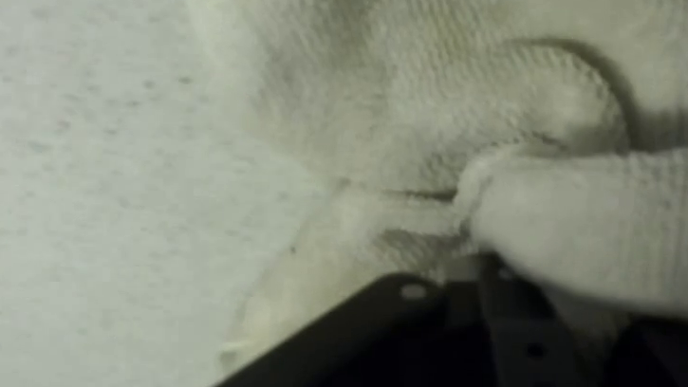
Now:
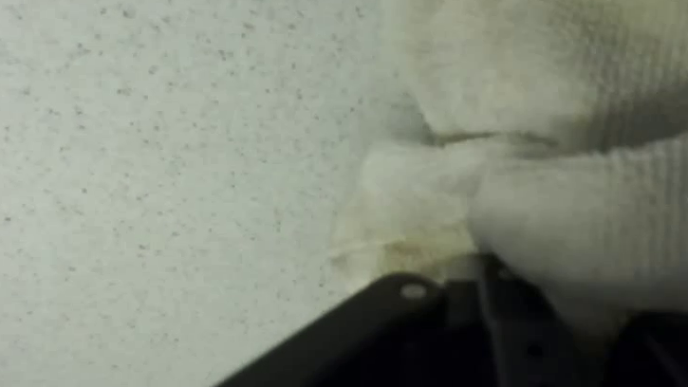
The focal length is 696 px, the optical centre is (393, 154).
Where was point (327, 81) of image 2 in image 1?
[155, 195]
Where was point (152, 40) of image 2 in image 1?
out of view
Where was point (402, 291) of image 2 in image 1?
on the gripper
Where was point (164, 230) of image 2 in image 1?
out of view
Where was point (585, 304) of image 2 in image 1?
on the gripper
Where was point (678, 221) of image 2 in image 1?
moved
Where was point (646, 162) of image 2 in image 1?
moved
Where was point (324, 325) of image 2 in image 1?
on the gripper
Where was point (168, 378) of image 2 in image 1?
out of view
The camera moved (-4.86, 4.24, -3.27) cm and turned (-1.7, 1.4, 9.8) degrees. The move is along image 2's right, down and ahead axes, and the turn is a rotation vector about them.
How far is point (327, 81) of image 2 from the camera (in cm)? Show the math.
Match in image 1: (155, 195)
Lens distortion: small
Corrected for the turn = (155, 195) rotated by (1.7, -1.4, -9.8) degrees = (145, 216)
Disparity in x = 145 − 327 = -182 px
Pixels from centre = 145 − 393 = -248 px
Depth = (focal length × move right − pixels from centre × move ahead) / disparity = (696 × (-4.86) − (-248) × (-3.27)) / (-182) = (-3382.56 − 810.96) / (-182) = -4193.52 / (-182) = 23.0 cm
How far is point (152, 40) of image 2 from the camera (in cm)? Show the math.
Match in image 1: out of view, so can't triangulate
Depth ≈ 22.1 cm
